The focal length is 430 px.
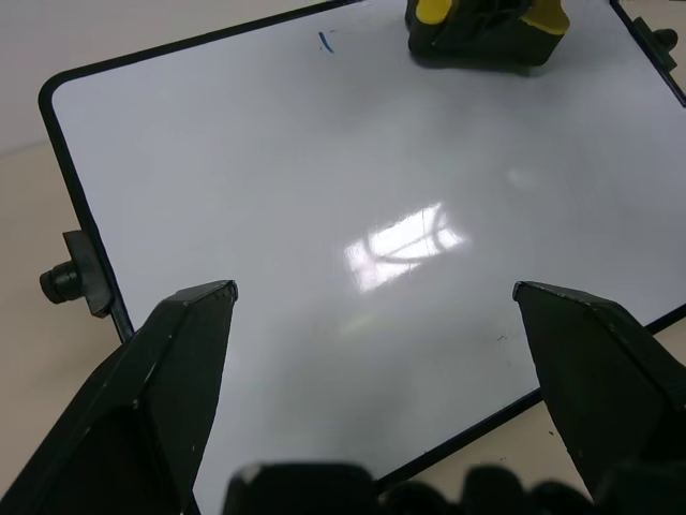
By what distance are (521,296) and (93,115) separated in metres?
0.174

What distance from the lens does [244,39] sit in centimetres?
19.0

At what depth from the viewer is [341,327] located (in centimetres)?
15.9

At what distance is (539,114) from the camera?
197 mm

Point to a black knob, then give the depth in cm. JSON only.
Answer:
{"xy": [61, 282], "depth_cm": 14.8}

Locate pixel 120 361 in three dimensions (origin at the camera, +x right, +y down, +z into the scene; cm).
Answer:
(-3.4, 1.5, 6.5)

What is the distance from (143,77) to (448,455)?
0.637ft

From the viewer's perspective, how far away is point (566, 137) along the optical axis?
7.67 inches

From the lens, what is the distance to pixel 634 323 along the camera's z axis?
7.3 centimetres

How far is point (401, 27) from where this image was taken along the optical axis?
0.662 feet

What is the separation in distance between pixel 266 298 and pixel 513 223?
4.23 inches

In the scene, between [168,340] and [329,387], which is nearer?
[168,340]

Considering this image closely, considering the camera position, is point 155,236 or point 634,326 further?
point 155,236

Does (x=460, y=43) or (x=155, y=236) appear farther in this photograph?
(x=460, y=43)

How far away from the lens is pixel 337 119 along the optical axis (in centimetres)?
18.3

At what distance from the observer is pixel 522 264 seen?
17.3 cm

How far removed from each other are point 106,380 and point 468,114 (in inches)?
7.13

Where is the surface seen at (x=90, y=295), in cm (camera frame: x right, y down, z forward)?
(-9.0, 1.2, 15.0)
